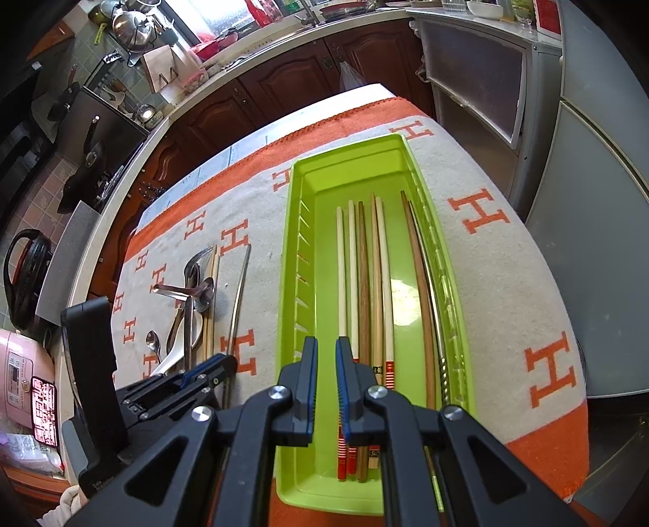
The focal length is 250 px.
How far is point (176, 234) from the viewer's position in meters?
0.373

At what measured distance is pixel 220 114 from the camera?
81.3 centimetres

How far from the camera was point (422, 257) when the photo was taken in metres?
0.191

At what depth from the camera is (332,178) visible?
0.837ft

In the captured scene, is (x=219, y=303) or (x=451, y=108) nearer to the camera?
(x=219, y=303)

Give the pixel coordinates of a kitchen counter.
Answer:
(227,61)

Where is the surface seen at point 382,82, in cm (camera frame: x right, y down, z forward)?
(23.8, -82.6, 77.5)

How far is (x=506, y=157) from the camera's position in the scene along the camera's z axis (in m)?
0.523

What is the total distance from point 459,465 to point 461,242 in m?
0.183

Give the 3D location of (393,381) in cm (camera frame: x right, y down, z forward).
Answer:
(4.8, 7.2, 16.0)

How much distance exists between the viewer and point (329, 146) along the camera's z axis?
309 millimetres

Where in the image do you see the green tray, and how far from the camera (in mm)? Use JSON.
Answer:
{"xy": [302, 260], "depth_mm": 211}

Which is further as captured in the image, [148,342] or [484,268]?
[148,342]

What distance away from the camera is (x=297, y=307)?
186 millimetres

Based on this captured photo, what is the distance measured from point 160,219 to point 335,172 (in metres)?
0.411

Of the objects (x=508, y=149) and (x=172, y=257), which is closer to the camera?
(x=172, y=257)

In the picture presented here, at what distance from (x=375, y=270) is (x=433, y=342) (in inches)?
2.92

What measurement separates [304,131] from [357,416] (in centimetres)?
40.2

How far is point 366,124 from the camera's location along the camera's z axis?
0.305m
